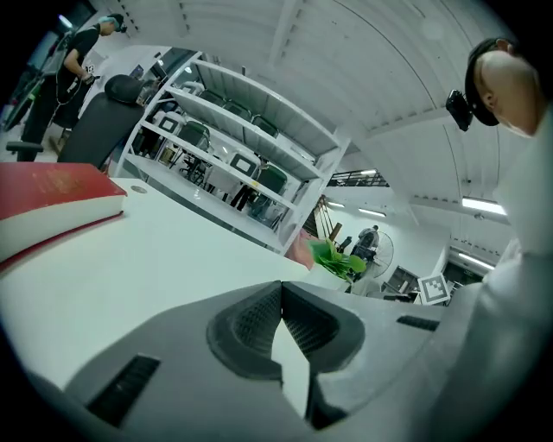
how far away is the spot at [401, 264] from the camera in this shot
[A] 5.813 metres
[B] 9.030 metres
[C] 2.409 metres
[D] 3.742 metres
[D] 3.742 metres

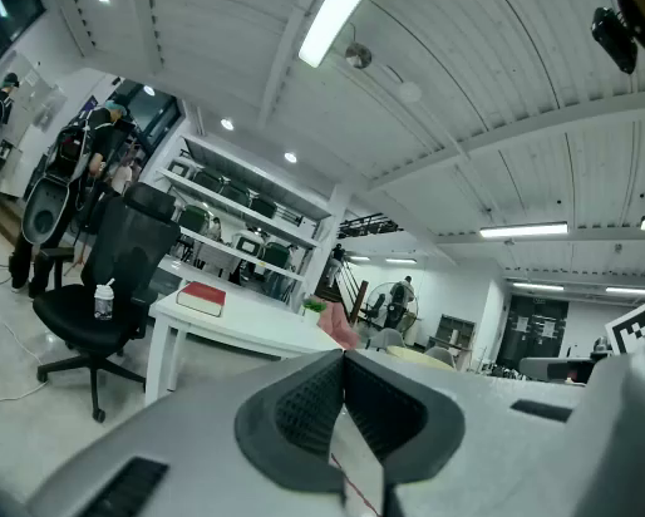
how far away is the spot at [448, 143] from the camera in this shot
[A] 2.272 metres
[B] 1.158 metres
[A] 2.272 metres

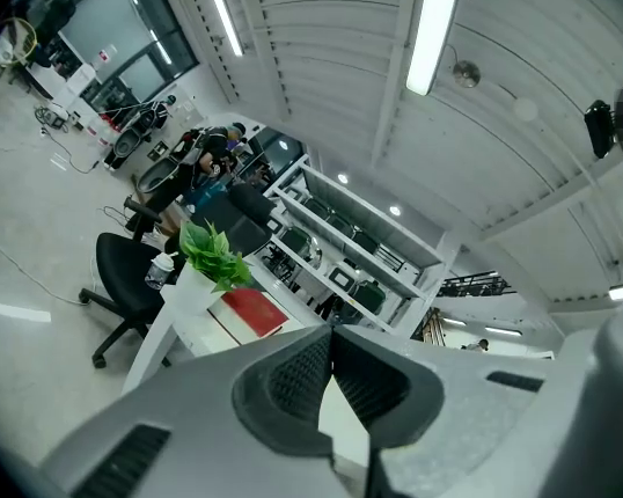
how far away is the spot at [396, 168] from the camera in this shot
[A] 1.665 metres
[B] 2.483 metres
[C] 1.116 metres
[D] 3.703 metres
[B] 2.483 metres

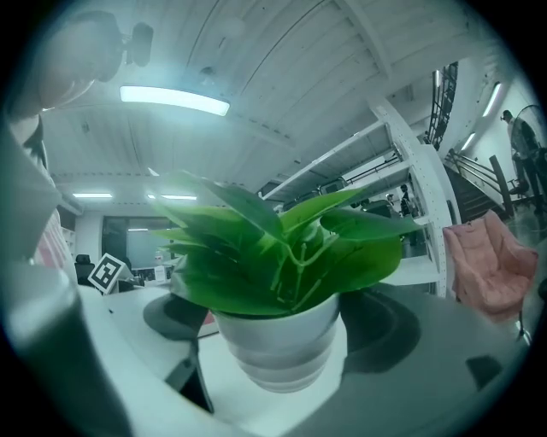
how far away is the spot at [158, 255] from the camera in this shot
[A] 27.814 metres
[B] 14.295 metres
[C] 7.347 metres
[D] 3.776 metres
[D] 3.776 metres

